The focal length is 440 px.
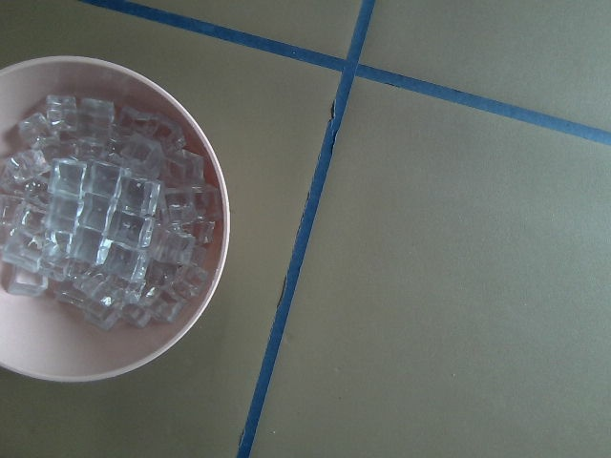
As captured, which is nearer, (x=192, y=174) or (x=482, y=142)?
(x=192, y=174)

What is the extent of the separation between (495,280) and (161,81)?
32.0 centimetres

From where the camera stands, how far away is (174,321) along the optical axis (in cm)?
31.3

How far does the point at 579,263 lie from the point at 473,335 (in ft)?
0.35

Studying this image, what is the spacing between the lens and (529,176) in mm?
363

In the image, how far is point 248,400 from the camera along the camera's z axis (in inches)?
14.66

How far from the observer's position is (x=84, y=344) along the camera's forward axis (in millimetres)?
313

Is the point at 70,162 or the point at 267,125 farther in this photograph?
the point at 267,125

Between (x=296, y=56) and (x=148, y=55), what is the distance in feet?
0.40

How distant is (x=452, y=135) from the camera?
0.36 metres

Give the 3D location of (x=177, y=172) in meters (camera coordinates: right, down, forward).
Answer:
(-0.093, -0.040, 0.318)

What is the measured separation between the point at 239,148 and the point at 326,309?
152mm

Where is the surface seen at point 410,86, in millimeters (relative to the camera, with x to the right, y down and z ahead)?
(85, -116, 361)

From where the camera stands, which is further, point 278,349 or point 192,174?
point 278,349

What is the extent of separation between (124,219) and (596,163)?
0.37 meters

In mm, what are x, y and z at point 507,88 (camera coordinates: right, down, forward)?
(164, -114, 360)

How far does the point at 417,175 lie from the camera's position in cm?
36.4

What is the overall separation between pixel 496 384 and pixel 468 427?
0.145 ft

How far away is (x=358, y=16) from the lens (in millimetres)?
359

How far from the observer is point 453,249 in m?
0.37

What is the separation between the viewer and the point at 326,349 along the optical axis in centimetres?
37.0
